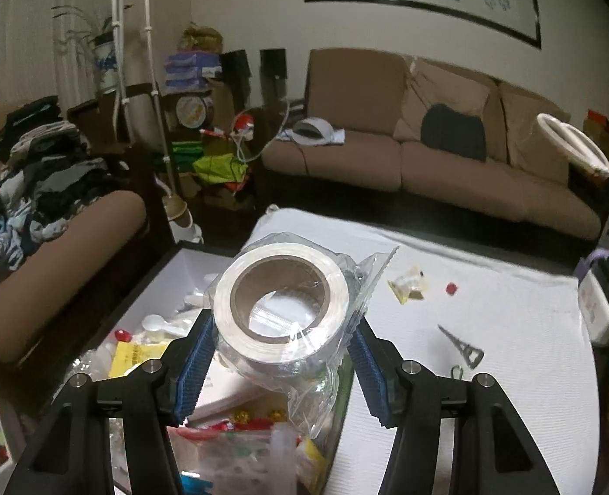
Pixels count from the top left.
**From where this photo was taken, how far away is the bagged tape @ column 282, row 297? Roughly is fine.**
about 13 cm

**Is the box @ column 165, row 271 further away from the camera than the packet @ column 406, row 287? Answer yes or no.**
no

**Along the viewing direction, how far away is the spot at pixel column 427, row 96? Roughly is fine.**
about 116 cm

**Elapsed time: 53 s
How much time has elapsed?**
53 seconds have elapsed.

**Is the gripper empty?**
No, it is holding a roll of tape in a clear bag.

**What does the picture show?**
A gripper holds a bagged roll of tape above an open box and a white-covered table, with brown sofas and household clutter around the room.

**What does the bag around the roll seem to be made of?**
Clear plastic

